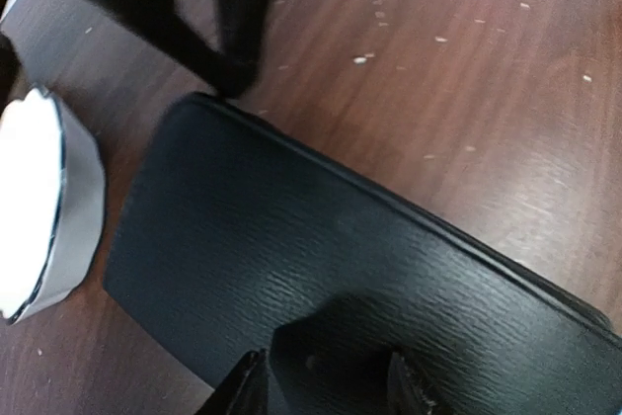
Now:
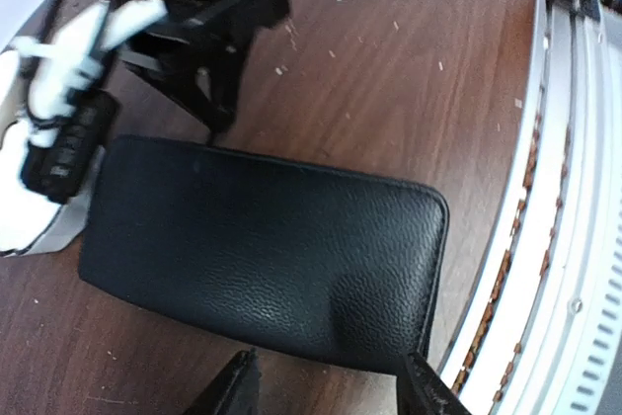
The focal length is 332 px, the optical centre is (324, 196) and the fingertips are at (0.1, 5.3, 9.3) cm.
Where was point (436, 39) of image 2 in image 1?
[577, 36]
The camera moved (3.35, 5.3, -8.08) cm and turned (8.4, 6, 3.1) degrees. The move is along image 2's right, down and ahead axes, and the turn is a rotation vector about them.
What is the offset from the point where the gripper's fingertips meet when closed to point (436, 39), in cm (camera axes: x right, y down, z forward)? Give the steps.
Match in image 1: (577, 36)
Lens distortion: too large to triangulate
Estimated depth ≈ 24.9 cm
Right of the camera ≈ 9.5 cm
Down from the camera ≈ -13.3 cm
From the fingertips = (right, down, depth) − fingertips = (9.5, -13.3, 24.9) − (0.1, 5.3, 9.3) = (9.4, -18.6, 15.6) cm
Between the fingers? no
